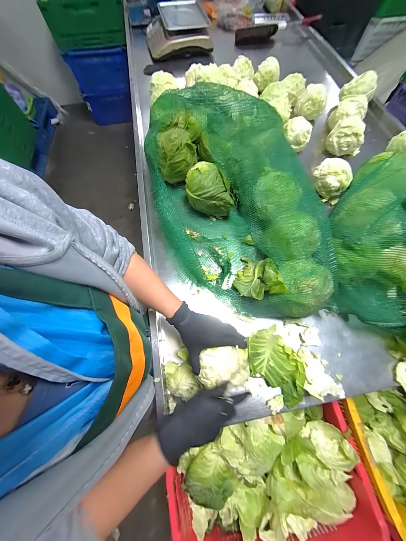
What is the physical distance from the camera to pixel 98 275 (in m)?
0.244

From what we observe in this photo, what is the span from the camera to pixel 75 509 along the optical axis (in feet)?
0.783

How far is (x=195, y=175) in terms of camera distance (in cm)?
58.2

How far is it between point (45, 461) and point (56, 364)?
0.286 feet

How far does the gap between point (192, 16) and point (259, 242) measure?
1563 mm

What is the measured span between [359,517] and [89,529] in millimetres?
884

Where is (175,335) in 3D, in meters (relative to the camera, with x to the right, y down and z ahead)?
(-0.088, 0.207, 0.594)

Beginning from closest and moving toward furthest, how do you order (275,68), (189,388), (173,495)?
(189,388) < (173,495) < (275,68)

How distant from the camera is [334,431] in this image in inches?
25.78

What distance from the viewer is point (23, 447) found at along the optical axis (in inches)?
6.23

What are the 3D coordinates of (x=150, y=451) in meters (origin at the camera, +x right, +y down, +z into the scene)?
(-0.084, 0.290, 0.299)

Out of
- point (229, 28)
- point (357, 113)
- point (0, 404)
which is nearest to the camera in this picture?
point (0, 404)

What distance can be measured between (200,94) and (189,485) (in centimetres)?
132.9

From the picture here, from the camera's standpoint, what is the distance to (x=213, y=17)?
4.314ft

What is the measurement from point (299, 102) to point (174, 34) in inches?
36.34

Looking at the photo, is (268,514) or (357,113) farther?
(357,113)

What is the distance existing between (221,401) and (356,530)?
30.19 inches

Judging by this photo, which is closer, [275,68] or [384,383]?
[384,383]

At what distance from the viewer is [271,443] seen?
0.590m

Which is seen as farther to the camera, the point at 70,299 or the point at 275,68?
the point at 275,68

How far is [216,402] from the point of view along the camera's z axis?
0.343 metres

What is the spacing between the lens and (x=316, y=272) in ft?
1.462

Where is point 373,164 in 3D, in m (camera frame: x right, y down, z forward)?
(0.553, -0.345, 0.609)
